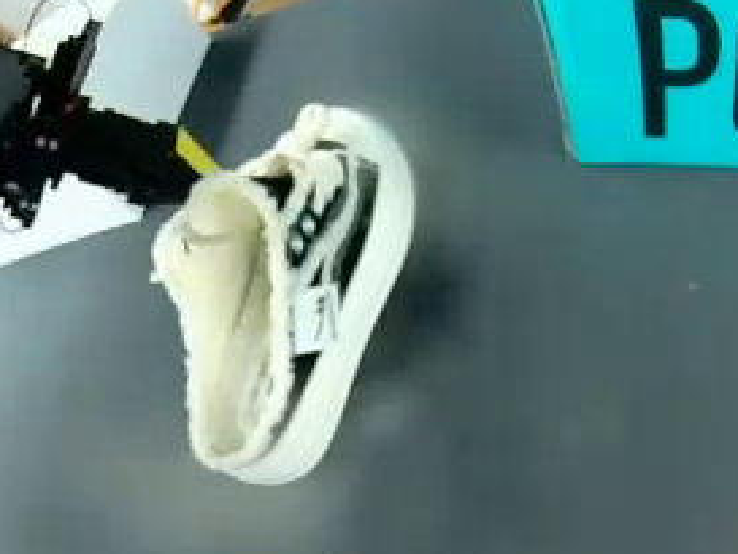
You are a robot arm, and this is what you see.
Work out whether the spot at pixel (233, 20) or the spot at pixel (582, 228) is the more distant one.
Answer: the spot at pixel (233, 20)
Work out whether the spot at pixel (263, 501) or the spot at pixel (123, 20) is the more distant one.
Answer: the spot at pixel (123, 20)
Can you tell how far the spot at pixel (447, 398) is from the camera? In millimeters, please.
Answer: about 309 millimeters
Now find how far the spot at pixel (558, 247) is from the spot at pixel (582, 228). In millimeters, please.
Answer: about 21 millimeters
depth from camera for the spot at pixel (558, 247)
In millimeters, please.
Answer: about 334 millimeters
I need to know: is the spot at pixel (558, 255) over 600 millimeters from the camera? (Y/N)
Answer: N
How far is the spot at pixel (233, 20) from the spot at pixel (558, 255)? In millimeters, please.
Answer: about 2355 millimeters
